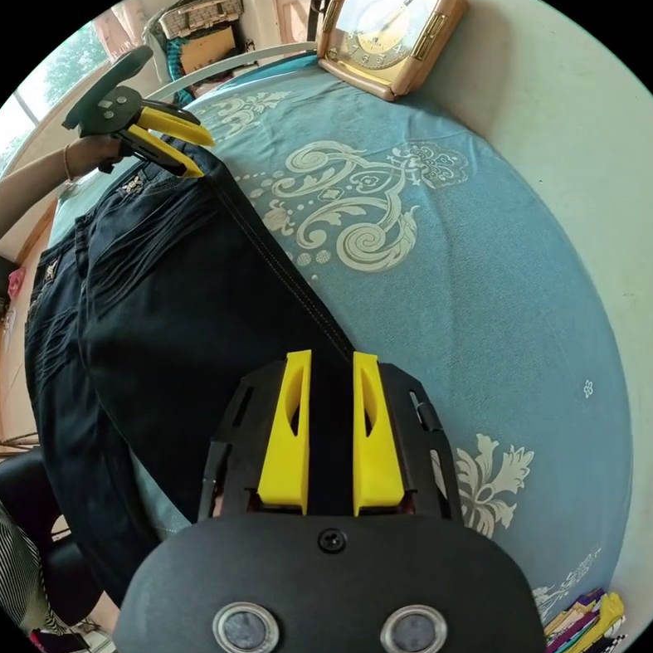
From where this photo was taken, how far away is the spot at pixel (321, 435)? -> I'd say 0.193 meters.
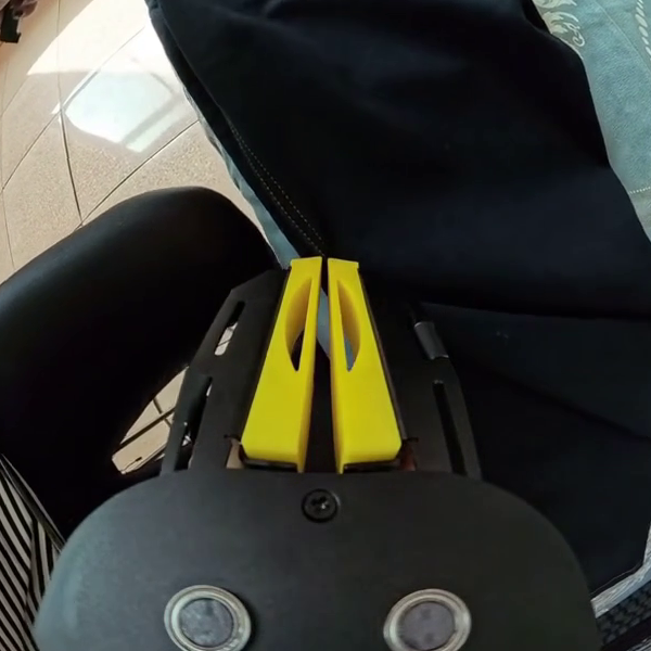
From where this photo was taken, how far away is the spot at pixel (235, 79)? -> I'd say 0.185 meters.
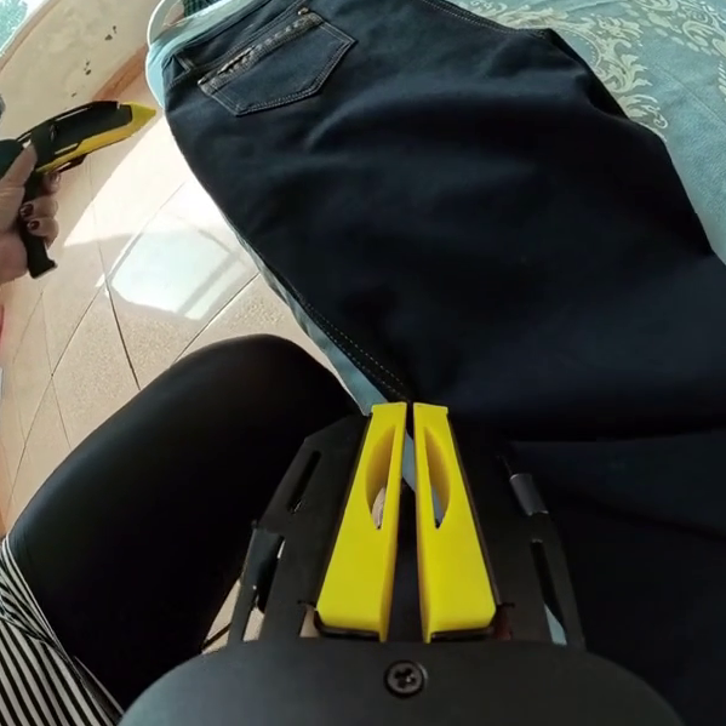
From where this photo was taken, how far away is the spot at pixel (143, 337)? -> I'd say 1.108 meters.
